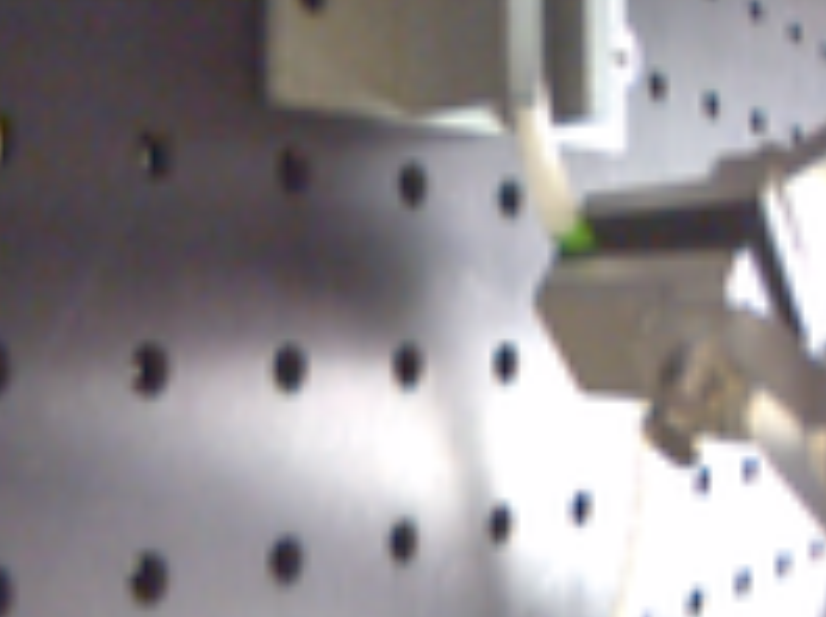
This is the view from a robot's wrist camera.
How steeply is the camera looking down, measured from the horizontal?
around 52°
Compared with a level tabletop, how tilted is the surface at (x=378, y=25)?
around 2°
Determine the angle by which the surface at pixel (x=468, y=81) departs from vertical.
around 3°
